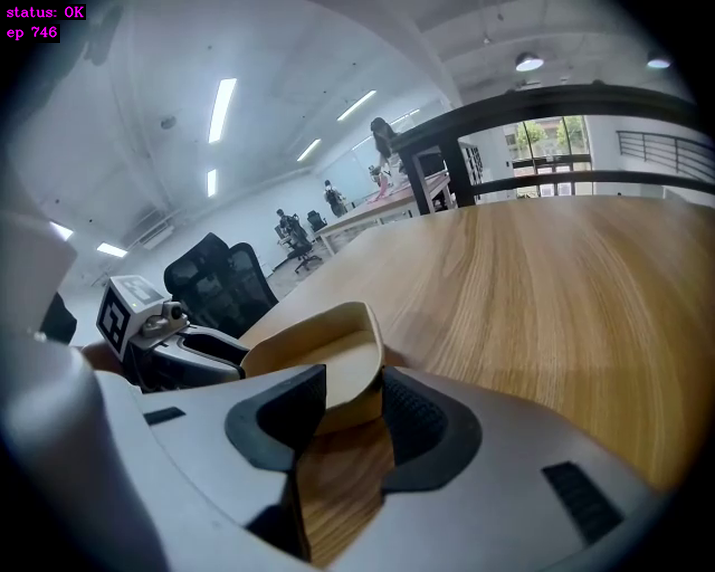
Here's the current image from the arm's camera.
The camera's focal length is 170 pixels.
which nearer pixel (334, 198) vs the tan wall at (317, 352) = the tan wall at (317, 352)
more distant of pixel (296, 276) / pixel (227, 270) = pixel (296, 276)
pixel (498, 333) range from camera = 11.9 cm
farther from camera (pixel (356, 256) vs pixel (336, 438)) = pixel (356, 256)
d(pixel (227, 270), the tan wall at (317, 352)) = 83.8 cm
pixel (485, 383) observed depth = 9.5 cm
